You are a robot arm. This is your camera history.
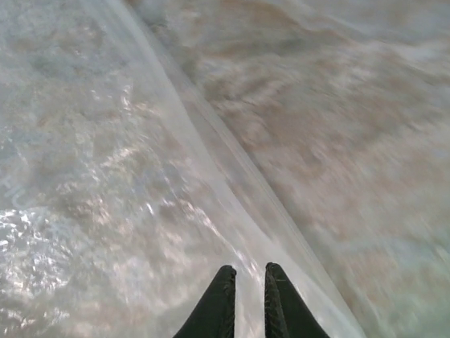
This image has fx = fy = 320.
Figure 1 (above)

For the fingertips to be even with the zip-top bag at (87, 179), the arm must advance 5.1 centimeters.
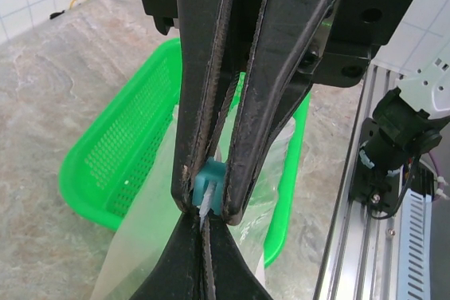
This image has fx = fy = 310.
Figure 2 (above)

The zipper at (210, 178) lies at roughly 8.3 centimeters from the camera.
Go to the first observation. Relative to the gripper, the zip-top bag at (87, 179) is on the left.
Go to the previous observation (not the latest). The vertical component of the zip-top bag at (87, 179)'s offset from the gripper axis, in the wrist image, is 0.7 centimeters up.
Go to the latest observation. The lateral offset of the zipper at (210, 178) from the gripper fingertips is 0.2 centimeters to the right.
